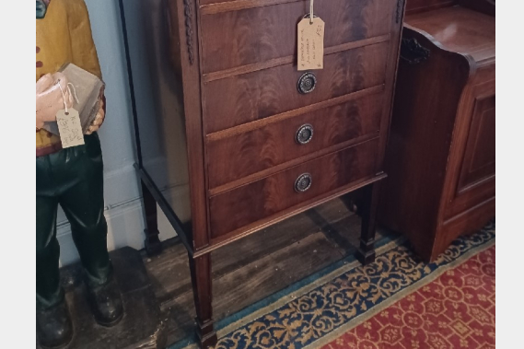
* **camera depth of the figurine's green trousers:** 162 cm
* **the wooden figurine z distance from camera:** 154 cm
* **measured depth of the figurine's black boot at (54, 327):** 163 cm
* **depth at the spot at (376, 309):** 181 cm
